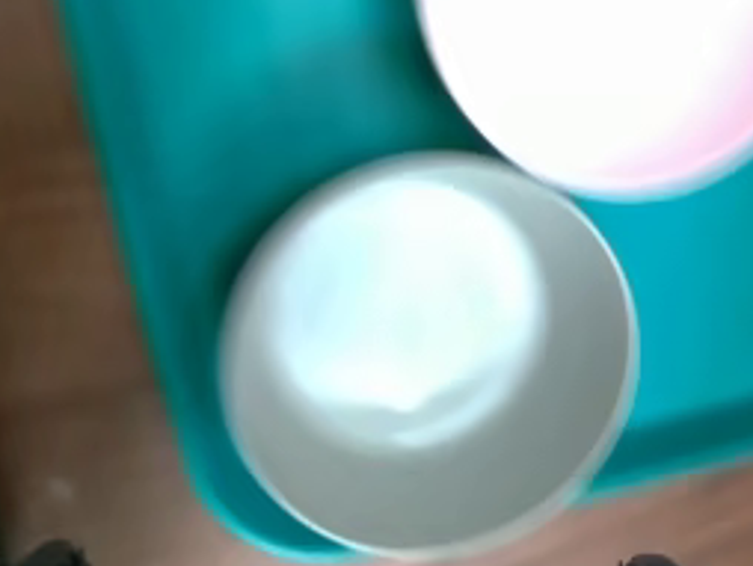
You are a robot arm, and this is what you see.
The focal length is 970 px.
(1) Before I do anything, I need to know how wide the white bowl at (431, 327) is. A rough figure will do. Tell me briefly.
Solution: 124 mm, roughly.
(2) Depth reading at the white bowl at (431, 327)? A rough figure will do. Tell me briefly.
Solution: Roughly 310 mm from the viewpoint.
